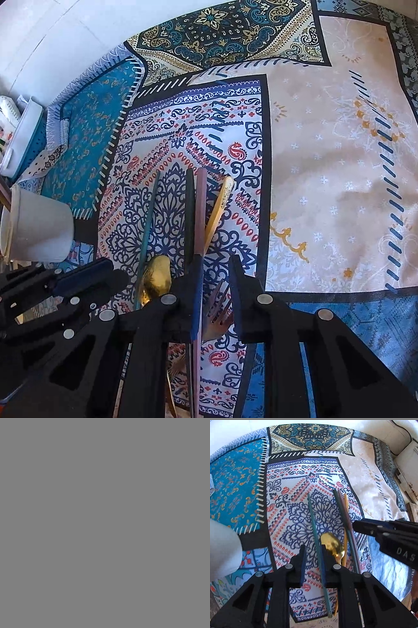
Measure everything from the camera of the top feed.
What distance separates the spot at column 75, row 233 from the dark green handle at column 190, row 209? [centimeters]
Around 17.3 cm.
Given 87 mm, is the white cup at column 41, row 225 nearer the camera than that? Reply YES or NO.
NO
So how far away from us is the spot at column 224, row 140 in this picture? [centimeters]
16.1 cm.
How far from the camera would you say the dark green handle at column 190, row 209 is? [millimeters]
Estimated at 140 mm.
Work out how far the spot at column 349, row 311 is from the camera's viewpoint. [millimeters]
That's 98 mm.
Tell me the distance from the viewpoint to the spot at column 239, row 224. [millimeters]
The spot at column 239, row 224 sits about 137 mm away.
